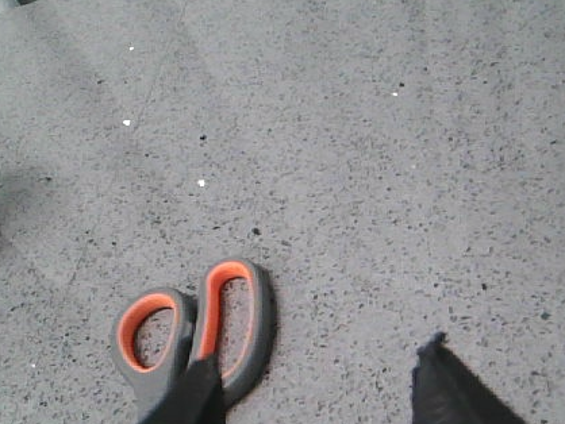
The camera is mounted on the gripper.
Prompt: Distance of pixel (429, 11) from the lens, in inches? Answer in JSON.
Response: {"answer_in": 16.7}

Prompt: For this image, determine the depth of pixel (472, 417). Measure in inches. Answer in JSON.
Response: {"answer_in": 3.3}

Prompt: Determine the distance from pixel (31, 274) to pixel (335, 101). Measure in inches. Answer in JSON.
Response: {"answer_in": 7.8}

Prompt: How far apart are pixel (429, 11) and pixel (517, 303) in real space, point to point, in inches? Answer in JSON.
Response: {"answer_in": 9.0}

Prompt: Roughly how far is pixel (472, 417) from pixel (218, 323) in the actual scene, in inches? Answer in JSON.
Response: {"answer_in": 9.2}

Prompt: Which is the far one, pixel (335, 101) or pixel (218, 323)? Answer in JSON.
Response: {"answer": "pixel (335, 101)"}

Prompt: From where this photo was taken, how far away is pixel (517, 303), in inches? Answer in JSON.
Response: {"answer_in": 10.4}

